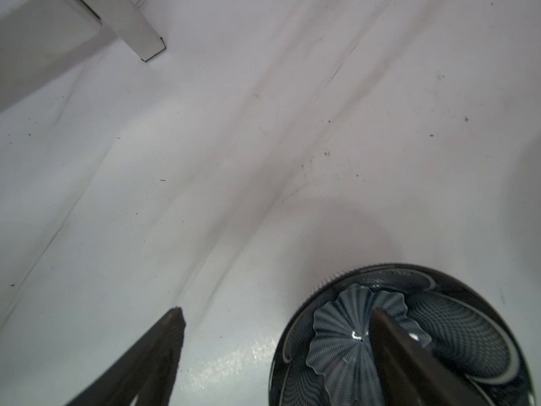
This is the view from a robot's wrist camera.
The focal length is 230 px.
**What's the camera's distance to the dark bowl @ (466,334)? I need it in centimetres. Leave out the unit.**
11.6

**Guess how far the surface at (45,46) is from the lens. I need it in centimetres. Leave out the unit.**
12.7

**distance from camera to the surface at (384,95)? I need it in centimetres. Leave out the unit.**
15.8

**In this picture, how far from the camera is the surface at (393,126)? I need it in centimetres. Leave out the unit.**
15.8

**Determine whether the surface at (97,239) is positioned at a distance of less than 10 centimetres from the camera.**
no

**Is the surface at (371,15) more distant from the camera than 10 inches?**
no

